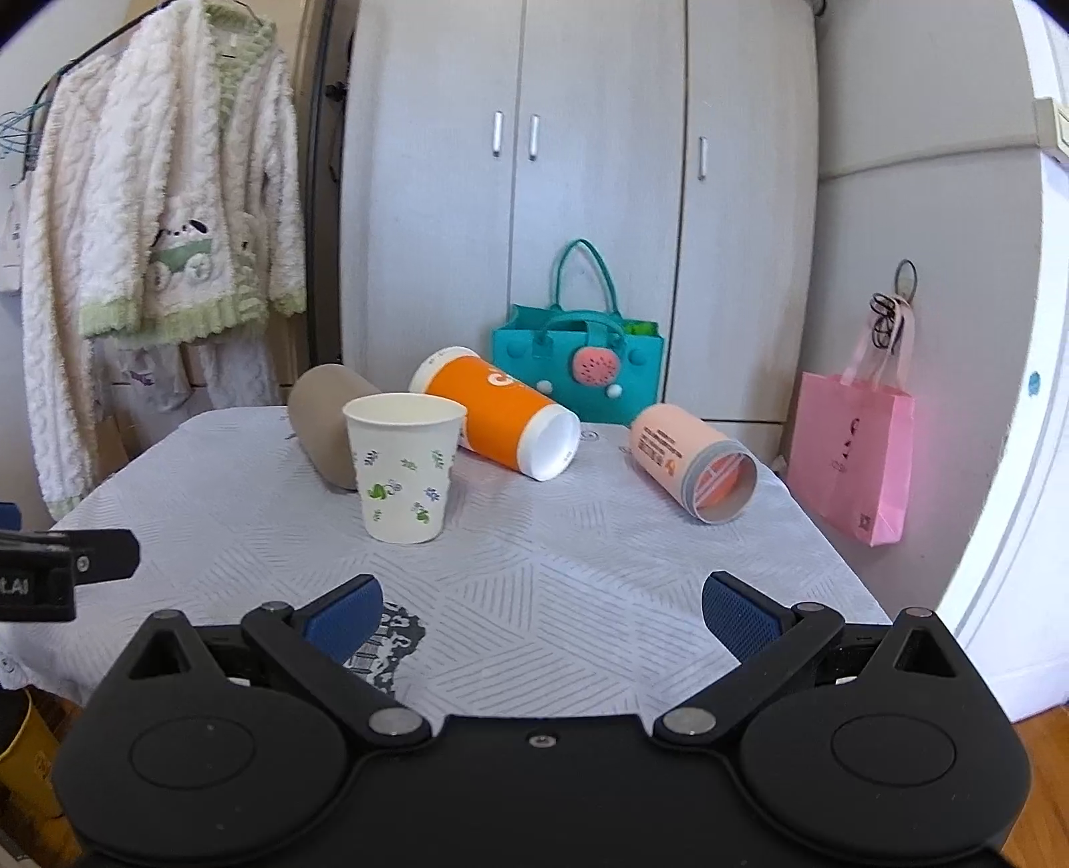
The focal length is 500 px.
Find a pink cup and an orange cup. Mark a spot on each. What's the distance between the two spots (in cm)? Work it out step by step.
Pink cup: pixel (691, 458), depth ≈ 33.5 cm
Orange cup: pixel (500, 420), depth ≈ 37.9 cm
Difference across the image ≈ 13.8 cm
Depth difference = 37.9 − 33.5 = 4.4 cm
Straight-line distance = √(difference across the image² + depth difference²) = √(13.8² + 4.4²) = 14.5 cm
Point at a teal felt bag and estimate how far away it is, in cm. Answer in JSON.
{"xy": [576, 364], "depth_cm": 80.9}
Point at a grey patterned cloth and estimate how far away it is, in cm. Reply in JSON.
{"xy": [600, 567], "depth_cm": 29.4}
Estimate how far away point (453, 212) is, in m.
0.89
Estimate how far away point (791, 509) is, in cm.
37.6
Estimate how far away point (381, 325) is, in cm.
96.9
